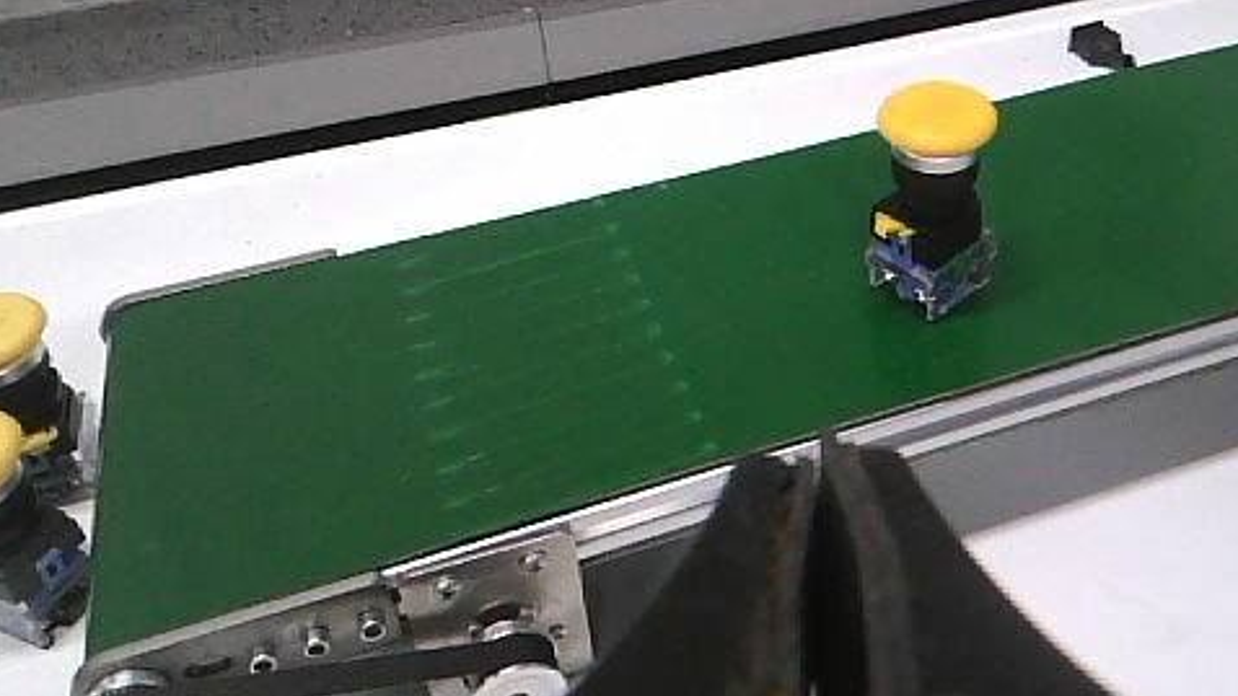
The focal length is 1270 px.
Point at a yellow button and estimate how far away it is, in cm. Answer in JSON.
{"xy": [931, 120], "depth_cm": 39.7}
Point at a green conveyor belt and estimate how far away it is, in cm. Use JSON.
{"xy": [345, 417], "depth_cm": 40.3}
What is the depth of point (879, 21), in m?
0.724
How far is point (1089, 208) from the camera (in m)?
0.478
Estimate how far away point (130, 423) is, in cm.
40.2
